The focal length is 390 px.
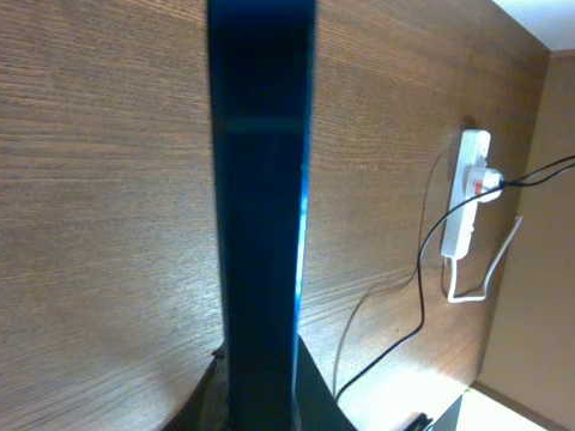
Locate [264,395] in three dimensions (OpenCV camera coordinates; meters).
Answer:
(-0.004, 0.029, 0.063)

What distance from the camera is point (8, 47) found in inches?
7.57

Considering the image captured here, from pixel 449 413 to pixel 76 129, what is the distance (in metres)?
0.979

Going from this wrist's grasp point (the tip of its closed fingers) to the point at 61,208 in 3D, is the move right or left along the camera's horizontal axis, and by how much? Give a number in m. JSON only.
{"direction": "left", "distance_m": 0.130}

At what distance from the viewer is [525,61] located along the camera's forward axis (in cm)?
75.7

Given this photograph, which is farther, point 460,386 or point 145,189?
point 460,386

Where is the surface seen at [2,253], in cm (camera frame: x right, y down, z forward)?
(-15.8, 2.1, 20.9)

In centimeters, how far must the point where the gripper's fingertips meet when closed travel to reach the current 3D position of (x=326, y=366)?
41.0

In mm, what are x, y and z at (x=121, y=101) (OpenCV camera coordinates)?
(-103, -71, 238)

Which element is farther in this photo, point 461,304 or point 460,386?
point 460,386

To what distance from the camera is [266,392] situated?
63mm

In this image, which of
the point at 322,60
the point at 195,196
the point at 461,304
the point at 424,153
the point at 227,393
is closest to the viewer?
the point at 227,393

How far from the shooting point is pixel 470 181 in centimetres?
61.3

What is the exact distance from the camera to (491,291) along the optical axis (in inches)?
36.53

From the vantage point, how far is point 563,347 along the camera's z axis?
2.899ft

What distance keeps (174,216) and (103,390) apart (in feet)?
0.436

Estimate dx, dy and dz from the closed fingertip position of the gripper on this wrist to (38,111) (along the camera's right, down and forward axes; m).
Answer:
(-0.132, -0.091, 0.112)

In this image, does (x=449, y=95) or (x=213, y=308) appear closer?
(x=213, y=308)

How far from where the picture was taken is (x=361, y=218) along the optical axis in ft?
1.501

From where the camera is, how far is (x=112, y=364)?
0.269 meters

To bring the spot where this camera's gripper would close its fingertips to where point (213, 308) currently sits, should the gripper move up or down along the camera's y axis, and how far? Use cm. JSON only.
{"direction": "down", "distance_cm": 4.4}

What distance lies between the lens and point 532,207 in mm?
899

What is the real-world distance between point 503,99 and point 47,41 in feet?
2.432

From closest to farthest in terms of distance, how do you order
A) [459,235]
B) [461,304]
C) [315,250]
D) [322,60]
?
[322,60]
[315,250]
[459,235]
[461,304]

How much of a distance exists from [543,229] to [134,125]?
93.4 cm

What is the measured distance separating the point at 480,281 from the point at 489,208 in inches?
6.72

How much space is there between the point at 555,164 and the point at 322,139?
73.1cm
